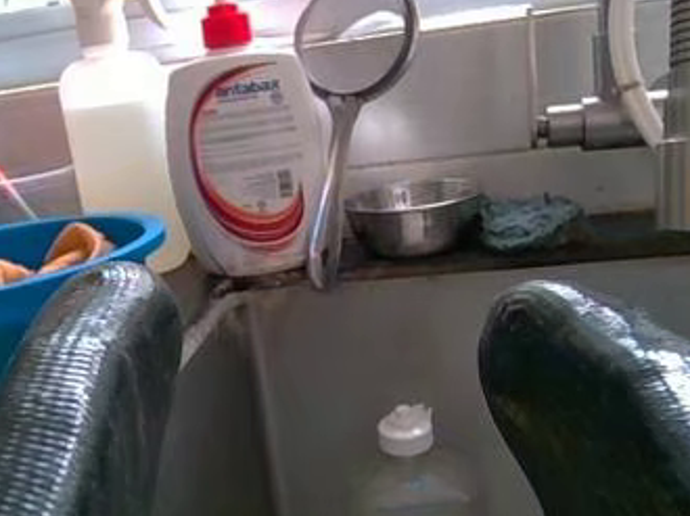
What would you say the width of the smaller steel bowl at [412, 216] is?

Around 7.4cm

